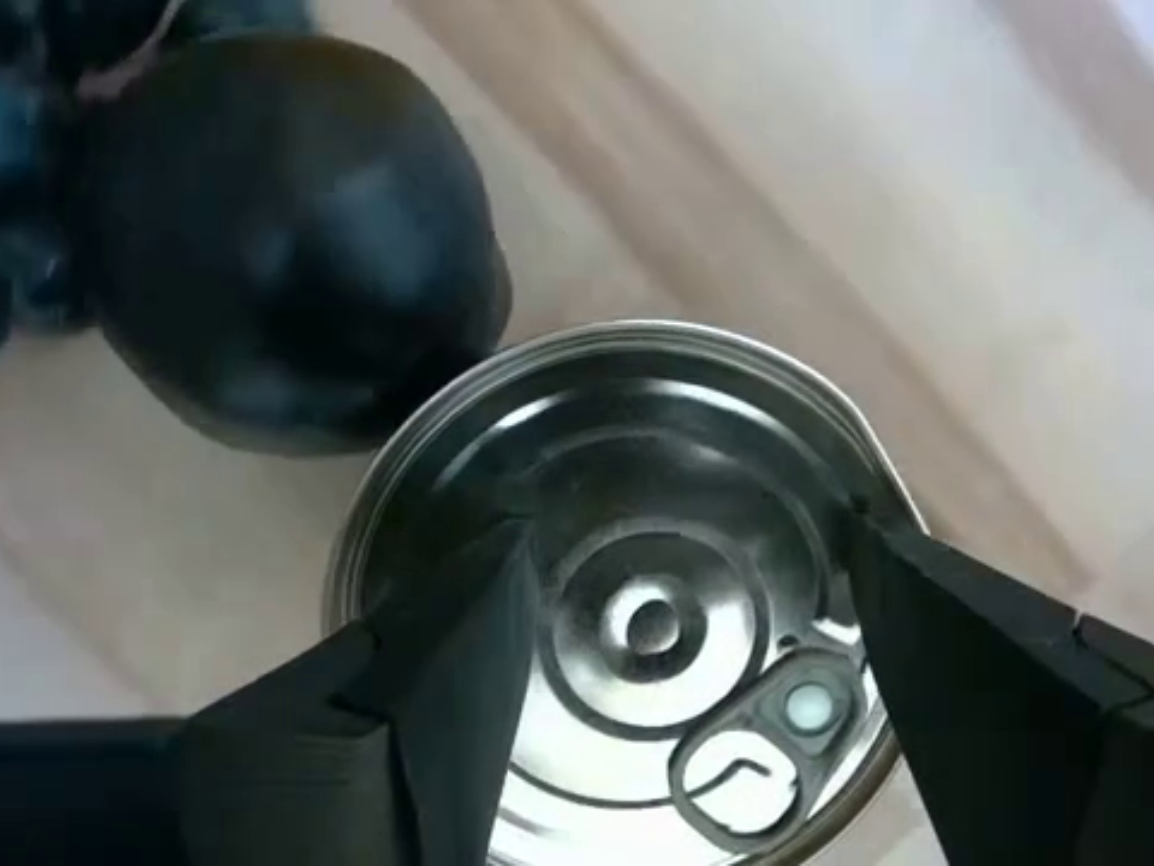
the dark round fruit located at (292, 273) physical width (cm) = 5.2
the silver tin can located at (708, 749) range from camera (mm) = 109
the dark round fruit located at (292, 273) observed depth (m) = 0.091
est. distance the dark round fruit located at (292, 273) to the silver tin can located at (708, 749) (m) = 0.083
